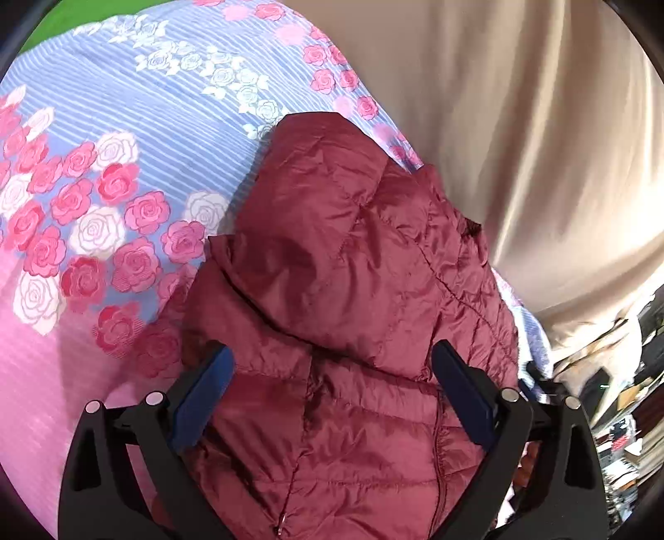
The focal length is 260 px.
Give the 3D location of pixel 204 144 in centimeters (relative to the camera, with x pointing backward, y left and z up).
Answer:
(-17.1, 10.2, 10.3)

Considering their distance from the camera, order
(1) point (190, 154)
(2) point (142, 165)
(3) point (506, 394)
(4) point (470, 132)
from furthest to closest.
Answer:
(4) point (470, 132) > (1) point (190, 154) > (2) point (142, 165) > (3) point (506, 394)

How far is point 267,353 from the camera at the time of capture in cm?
13.7

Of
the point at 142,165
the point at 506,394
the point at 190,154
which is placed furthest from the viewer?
the point at 190,154

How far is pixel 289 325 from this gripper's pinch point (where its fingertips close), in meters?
0.027

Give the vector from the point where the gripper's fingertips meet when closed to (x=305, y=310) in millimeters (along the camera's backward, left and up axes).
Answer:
(-13, 14, 13)

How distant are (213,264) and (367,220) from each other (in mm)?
111

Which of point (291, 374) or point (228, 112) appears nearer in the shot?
point (291, 374)

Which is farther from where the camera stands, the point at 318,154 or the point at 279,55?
the point at 279,55

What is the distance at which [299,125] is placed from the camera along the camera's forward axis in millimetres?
199

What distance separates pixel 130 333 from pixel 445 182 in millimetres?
446

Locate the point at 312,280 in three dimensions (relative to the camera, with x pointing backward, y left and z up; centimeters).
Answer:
(-14.6, 1.0, -0.5)

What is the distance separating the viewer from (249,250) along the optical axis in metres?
0.148

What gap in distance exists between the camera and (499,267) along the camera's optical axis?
1.655ft

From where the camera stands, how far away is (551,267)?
1.437ft

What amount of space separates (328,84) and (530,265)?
21.74 inches

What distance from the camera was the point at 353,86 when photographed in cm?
28.4

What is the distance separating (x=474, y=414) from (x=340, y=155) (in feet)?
0.635

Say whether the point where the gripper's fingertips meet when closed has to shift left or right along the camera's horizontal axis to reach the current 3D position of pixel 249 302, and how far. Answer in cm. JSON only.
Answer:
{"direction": "left", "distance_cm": 4.5}

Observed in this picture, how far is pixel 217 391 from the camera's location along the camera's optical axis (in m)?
0.088

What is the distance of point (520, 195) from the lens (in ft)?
1.099

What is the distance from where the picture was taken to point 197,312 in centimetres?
12.5

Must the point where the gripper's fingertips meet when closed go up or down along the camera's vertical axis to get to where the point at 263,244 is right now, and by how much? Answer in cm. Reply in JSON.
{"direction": "up", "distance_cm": 5.1}

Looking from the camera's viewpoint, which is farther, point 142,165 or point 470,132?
point 470,132

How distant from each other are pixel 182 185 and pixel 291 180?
0.078m

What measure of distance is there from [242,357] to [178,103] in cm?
21.3

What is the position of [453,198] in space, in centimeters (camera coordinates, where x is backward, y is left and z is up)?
(-40.2, -21.7, 12.8)
